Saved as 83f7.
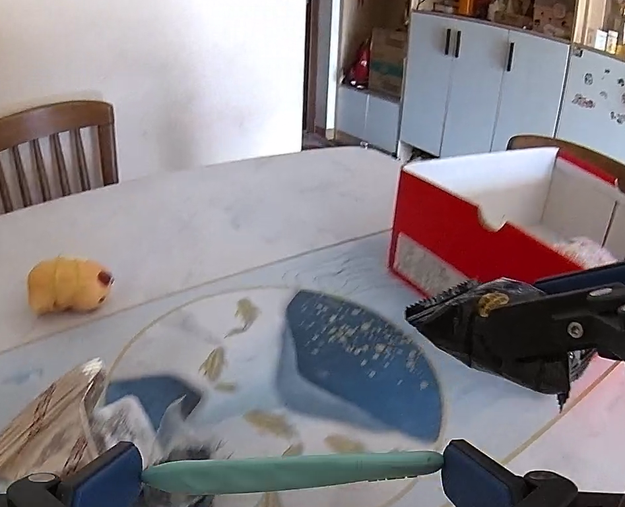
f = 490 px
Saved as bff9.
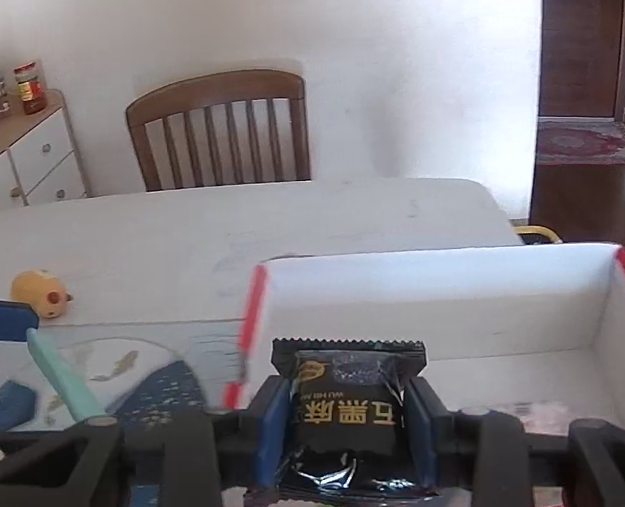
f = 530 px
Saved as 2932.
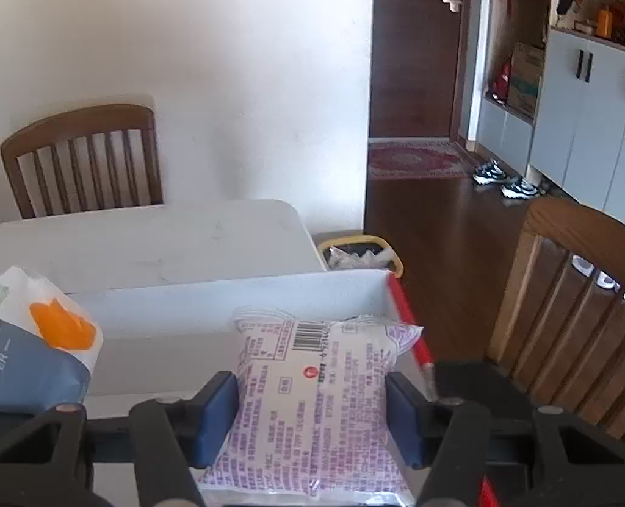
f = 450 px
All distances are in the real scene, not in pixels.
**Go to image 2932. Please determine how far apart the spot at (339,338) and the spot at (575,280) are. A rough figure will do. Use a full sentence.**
The distance of the spot at (339,338) from the spot at (575,280) is about 2.0 m.

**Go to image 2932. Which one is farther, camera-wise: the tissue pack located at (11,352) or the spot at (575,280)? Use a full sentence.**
Of the tissue pack located at (11,352) and the spot at (575,280), the camera is farther from the spot at (575,280).

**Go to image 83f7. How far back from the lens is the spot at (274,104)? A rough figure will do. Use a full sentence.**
The spot at (274,104) has a depth from the camera of 1.5 m.

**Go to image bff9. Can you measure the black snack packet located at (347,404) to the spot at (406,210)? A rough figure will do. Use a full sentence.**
Measured in 3D, the distance from the black snack packet located at (347,404) to the spot at (406,210) is 0.5 m.

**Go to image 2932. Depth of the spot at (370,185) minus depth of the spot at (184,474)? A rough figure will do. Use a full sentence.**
Compared with the spot at (184,474), the spot at (370,185) is farther from the lens by 2.4 m.

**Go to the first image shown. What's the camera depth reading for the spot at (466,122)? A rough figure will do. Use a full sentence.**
The estimated depth of the spot at (466,122) from the camera is 2.4 m.

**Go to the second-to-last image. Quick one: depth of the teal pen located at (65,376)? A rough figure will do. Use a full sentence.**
The camera sees the teal pen located at (65,376) at a depth of 0.2 m.

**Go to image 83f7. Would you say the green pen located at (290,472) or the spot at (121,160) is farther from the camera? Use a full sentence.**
Out of the green pen located at (290,472) and the spot at (121,160), the one further from the camera is the spot at (121,160).

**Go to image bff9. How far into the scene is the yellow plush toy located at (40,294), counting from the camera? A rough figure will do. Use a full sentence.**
Along the camera's viewing axis, the yellow plush toy located at (40,294) is 0.5 m out.

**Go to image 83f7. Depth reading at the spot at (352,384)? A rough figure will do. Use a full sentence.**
The estimated depth of the spot at (352,384) from the camera is 0.3 m.

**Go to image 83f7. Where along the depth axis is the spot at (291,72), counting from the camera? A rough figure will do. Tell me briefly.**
The spot at (291,72) sits 1.4 m from the camera.

